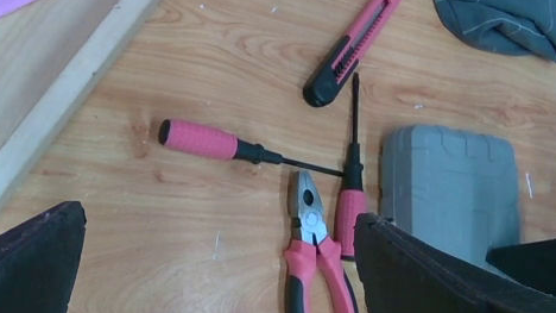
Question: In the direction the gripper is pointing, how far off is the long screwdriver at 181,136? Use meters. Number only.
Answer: 0.136

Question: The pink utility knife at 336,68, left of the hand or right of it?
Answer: right

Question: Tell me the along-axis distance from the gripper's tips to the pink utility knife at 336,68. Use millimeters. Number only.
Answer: 224

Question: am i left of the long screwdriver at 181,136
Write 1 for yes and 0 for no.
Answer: 0

